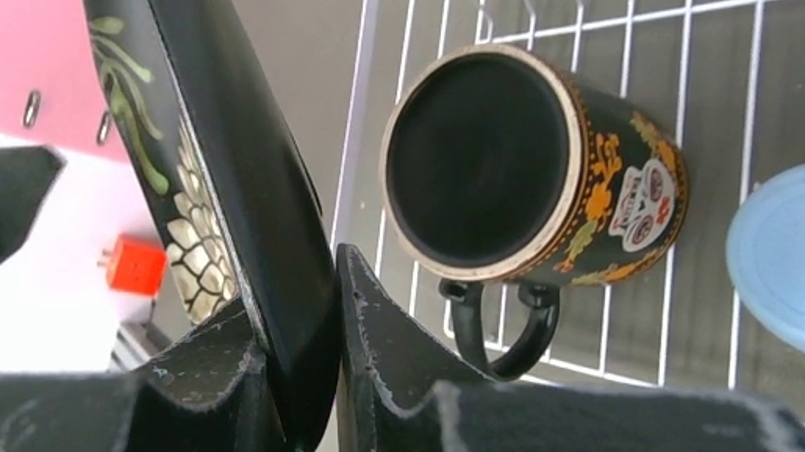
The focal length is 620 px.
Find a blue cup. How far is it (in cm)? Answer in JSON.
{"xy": [779, 233], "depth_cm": 17.8}
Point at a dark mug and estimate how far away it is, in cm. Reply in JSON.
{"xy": [525, 175], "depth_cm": 24.1}
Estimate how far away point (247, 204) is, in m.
0.097
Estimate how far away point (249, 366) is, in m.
0.078
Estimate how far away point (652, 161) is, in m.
0.261
